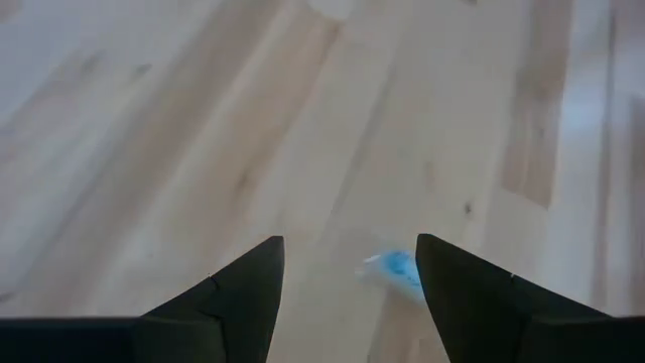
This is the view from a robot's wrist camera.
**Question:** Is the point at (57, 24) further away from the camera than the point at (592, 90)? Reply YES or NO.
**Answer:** NO.

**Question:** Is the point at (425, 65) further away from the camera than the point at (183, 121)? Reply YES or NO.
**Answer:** YES.

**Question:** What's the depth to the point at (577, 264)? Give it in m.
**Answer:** Roughly 0.21 metres.

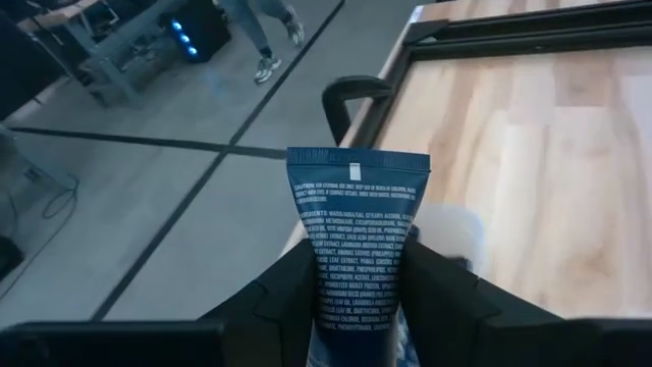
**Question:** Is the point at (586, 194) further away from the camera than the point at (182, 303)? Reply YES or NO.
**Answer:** NO.

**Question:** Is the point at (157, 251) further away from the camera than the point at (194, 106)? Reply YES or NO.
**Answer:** NO.

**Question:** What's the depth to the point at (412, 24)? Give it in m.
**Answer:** Roughly 0.54 metres.

